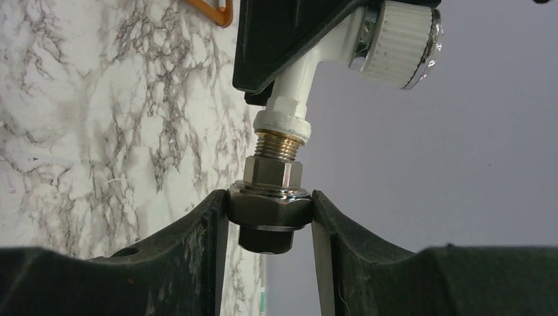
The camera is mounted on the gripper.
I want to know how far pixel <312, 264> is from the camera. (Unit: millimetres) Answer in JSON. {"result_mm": 700}
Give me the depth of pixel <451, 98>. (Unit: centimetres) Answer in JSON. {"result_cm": 58.3}
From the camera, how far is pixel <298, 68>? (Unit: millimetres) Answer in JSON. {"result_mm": 132}
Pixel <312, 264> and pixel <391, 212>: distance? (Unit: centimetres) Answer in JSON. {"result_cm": 23.0}
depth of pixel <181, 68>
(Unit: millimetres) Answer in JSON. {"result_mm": 517}
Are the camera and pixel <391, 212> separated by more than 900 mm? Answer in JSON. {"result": false}
